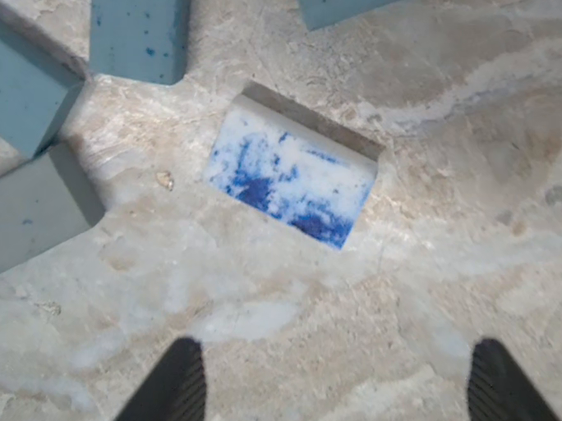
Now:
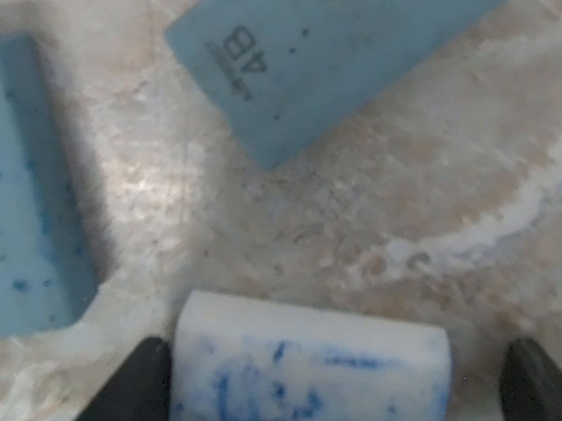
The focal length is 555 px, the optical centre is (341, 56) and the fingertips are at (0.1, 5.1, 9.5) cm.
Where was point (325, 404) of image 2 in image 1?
[299, 176]
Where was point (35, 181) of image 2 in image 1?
out of view
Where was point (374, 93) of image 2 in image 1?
[379, 7]
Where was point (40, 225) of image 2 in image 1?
[173, 20]
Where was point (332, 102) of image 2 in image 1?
[355, 3]
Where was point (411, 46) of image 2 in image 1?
out of view
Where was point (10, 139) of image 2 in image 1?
out of view
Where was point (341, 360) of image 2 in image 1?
[316, 153]
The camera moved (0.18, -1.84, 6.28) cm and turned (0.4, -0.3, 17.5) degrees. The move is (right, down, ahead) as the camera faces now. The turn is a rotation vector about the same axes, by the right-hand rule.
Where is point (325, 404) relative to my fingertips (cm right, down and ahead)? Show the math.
Match in image 1: (299, 176)
Lens distortion: small
Without the rotation = (299, 176) rotated by (-0.4, 0.3, -17.5) degrees = (340, 187)
Parallax in y = 187 - 404 = -217 px
Pixels from centre = 187 - 56 = 131 px
Depth = (focal length · move down - pixels from centre · move ahead) / parallax = (555 · (-1.84) - 131 · 6.28) / (-217) = (-1021.2 - 822.68) / (-217) = -1843.88 / (-217) = 8.5 cm
Right of the camera ≈ -0.2 cm
Down from the camera ≈ 5.0 cm
From the fingertips = (right, down, depth) - fingertips = (-0.2, 5.0, 8.5) - (0.1, 5.1, 9.5) = (-0.3, -0.1, -1.0) cm
Is that point where the fingertips would close? yes
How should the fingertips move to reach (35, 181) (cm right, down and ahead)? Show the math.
Match in image 1: out of view, so can't triangulate
Depth by eye ≈ 8.4 cm
Right of the camera = (x - centre x) · depth / focal length = (35 - 341) · 8.4 / 555 = -4.6 cm
Down from the camera = (y - centre y) · depth / focal length = (181 - 56) · 8.4 / 555 = 1.9 cm
From the fingertips = (right, down, depth) - fingertips = (-4.6, 1.9, 8.4) - (0.1, 5.1, 9.5) = (-4.7, -3.2, -1.1) cm
Is that point where the fingertips would close? no
